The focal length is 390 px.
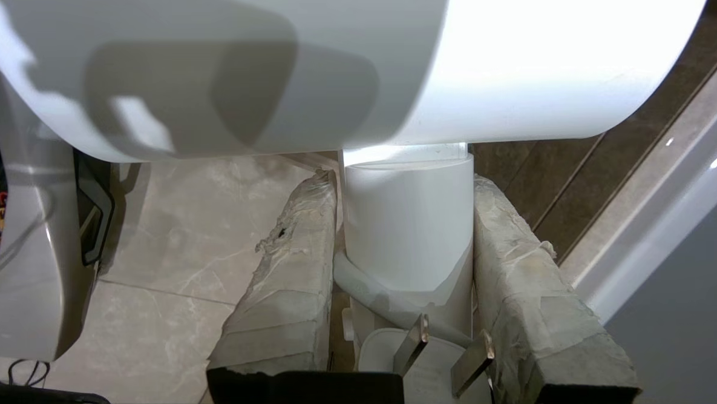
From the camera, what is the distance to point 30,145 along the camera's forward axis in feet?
1.302

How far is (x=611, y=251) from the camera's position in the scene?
0.984ft

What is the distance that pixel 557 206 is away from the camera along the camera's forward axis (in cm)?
32.3

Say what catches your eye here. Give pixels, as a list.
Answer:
- plug (426,359)
- barrel (341,62)

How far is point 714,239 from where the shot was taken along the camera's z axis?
293 millimetres

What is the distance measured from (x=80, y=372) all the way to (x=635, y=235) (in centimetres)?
92.3

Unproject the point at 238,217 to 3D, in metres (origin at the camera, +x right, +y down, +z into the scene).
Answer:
(-0.206, 0.027, 0.675)

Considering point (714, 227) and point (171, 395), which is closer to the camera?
point (714, 227)

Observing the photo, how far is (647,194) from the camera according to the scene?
0.281 meters

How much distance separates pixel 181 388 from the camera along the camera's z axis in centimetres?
84.0

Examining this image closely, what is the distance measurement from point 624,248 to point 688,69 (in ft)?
0.437

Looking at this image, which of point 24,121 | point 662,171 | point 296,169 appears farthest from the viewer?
point 296,169

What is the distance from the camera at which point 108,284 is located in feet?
2.197

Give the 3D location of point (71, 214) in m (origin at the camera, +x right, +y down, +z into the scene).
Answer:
(-0.331, 0.015, 0.454)

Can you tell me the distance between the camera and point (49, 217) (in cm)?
43.7

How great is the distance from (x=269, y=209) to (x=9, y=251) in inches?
13.45

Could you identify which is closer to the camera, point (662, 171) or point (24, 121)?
point (662, 171)

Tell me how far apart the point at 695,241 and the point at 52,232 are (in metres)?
0.628
